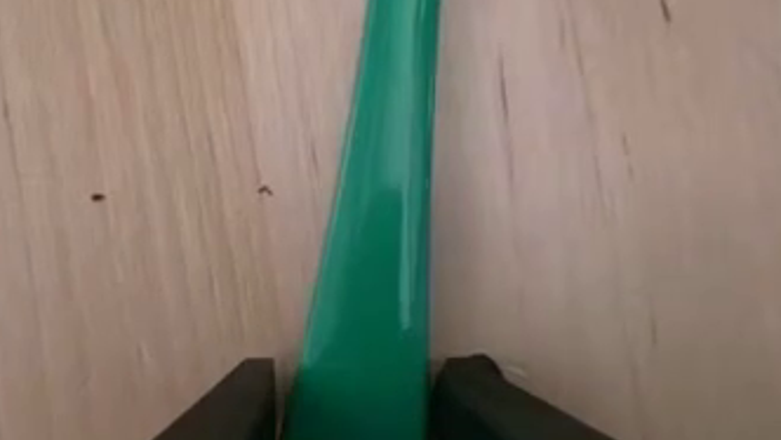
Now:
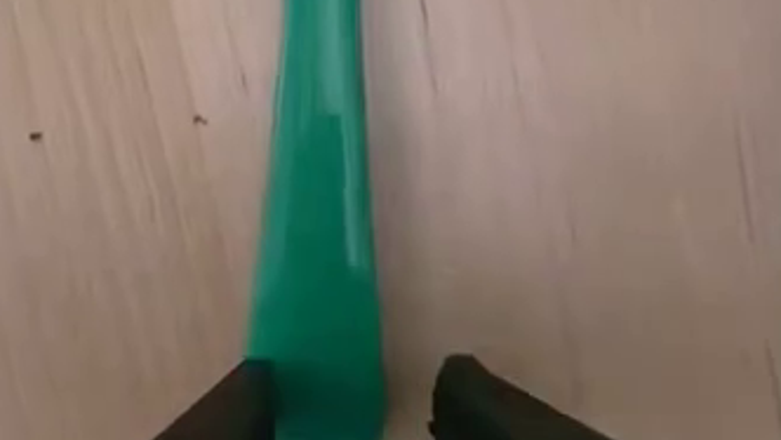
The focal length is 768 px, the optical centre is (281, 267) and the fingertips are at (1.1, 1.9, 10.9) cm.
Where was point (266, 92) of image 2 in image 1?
[334, 161]
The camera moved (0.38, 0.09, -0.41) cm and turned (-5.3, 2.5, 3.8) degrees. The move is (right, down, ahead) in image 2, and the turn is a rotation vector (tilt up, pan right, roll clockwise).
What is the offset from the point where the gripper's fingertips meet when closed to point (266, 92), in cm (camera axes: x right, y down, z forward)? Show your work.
In image 1: (334, 161)
Lens distortion: small
Corrected for the turn = (334, 161) rotated by (5.3, -2.5, -3.8) degrees = (291, 86)
Disparity in x = 291 - 266 = 25 px
Pixels from centre = 291 - 281 = 10 px
Depth = (focal length * move right - pixels from centre * move ahead) / disparity = (768 * 0.38 - 10 * (-0.41)) / 25 = (291.84 - (-4.1)) / 25 = 295.94 / 25 = 11.8 cm
Right of the camera = (x - centre x) * depth / focal length = (266 - 281) * 11.8 / 768 = -0.2 cm
Down from the camera = (y - centre y) * depth / focal length = (92 - 267) * 11.8 / 768 = -2.7 cm
From the fingertips = (right, down, depth) - fingertips = (-0.2, -2.7, 11.8) - (1.1, 1.9, 10.9) = (-1.3, -4.6, 0.9) cm
Would closing now pinch that exact spot? no
